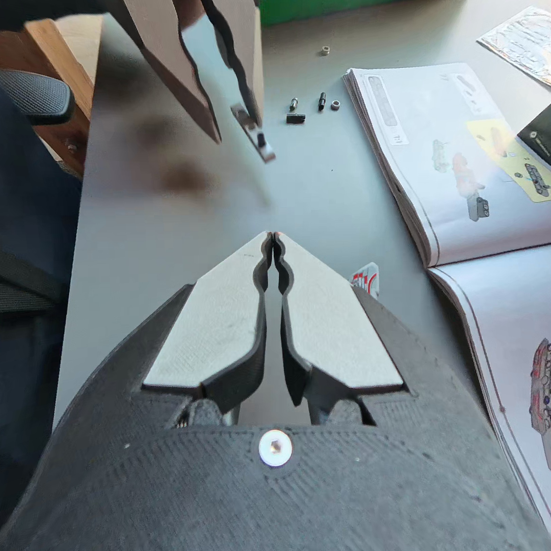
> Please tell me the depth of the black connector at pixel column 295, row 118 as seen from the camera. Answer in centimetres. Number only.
22.4
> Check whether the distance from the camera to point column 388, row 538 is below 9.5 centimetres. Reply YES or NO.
YES
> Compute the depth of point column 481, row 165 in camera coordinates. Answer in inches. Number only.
8.2
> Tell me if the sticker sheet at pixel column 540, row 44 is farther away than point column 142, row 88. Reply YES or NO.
YES
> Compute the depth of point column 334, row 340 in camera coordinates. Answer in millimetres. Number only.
77
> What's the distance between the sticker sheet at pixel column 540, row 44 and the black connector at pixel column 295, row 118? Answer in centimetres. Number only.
28.6
